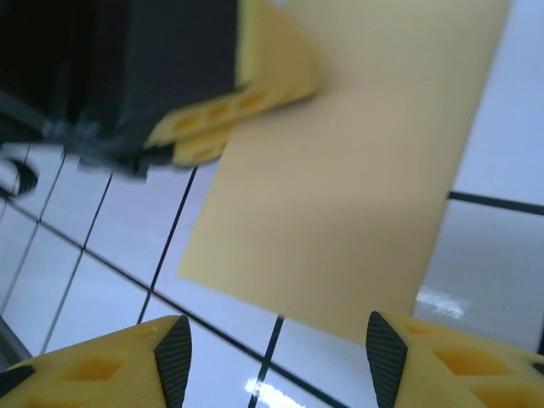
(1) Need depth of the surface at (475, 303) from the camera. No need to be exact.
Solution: About 13 centimeters.
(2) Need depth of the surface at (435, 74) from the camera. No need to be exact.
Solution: About 15 centimeters.
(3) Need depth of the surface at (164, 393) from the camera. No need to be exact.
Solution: About 8 centimeters.
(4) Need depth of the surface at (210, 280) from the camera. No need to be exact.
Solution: About 14 centimeters.
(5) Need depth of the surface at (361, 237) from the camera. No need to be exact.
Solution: About 15 centimeters.
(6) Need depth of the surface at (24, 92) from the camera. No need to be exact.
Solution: About 9 centimeters.
